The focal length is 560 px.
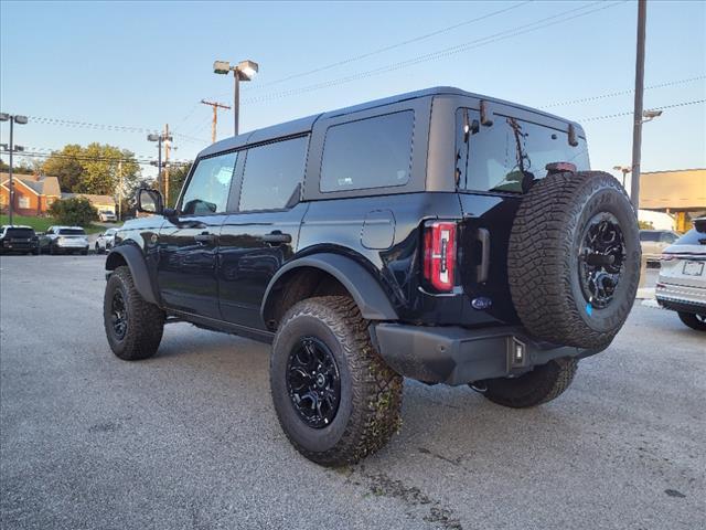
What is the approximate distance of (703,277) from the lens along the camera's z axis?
6879 mm

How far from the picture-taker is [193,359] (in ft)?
18.4

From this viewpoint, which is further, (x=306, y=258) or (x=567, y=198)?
(x=306, y=258)

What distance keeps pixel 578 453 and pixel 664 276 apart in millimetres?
5079

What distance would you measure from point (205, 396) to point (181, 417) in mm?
494

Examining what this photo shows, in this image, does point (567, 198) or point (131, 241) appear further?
point (131, 241)

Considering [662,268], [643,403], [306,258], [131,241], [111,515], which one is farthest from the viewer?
[662,268]

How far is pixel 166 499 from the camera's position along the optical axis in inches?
106

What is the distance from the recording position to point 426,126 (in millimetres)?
2934

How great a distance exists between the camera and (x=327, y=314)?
3070 millimetres

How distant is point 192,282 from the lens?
4547mm

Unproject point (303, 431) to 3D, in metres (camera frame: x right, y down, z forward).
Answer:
(-0.28, 0.93, 3.15)

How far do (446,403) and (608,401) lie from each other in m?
1.27

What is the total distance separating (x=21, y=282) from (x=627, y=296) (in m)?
14.7

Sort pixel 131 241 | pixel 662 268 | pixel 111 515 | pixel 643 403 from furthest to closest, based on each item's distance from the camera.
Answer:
pixel 662 268 → pixel 131 241 → pixel 643 403 → pixel 111 515

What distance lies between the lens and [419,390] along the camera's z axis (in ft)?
14.9

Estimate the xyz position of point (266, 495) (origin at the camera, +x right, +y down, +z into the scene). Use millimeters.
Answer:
(-425, 1128, 2754)

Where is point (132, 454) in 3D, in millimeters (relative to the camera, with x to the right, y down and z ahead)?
(-1269, 1091, 3238)

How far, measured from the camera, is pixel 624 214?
3016 mm

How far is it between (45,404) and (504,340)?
11.0 ft

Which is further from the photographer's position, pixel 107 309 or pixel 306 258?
pixel 107 309

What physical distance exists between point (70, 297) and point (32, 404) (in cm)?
736

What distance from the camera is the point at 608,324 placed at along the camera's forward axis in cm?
292
